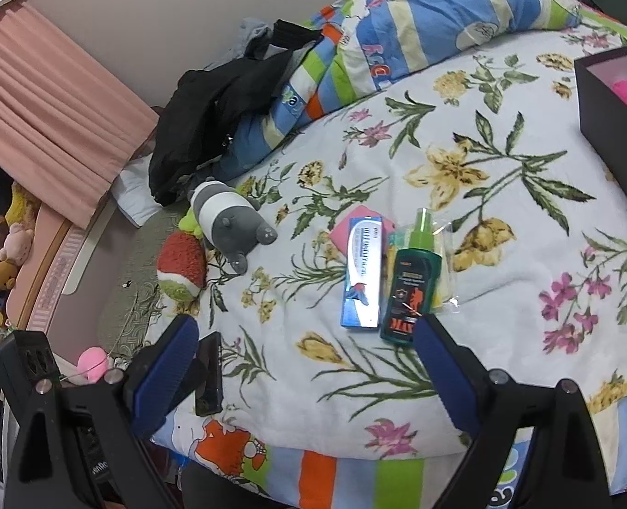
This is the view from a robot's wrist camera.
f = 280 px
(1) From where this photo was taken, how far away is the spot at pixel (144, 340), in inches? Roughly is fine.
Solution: The spot at pixel (144, 340) has a depth from the camera of 27 in.
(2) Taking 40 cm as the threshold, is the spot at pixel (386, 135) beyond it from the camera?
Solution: yes
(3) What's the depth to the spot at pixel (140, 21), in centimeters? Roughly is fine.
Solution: Looking through the camera, the spot at pixel (140, 21) is about 83 cm away.
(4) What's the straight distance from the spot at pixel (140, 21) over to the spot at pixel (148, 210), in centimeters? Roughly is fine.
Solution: The 3D distance between the spot at pixel (140, 21) and the spot at pixel (148, 210) comes to 98 cm.
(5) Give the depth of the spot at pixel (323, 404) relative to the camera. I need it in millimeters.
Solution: The spot at pixel (323, 404) lies at roughly 306 mm from the camera.
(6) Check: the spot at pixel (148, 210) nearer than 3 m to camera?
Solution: yes
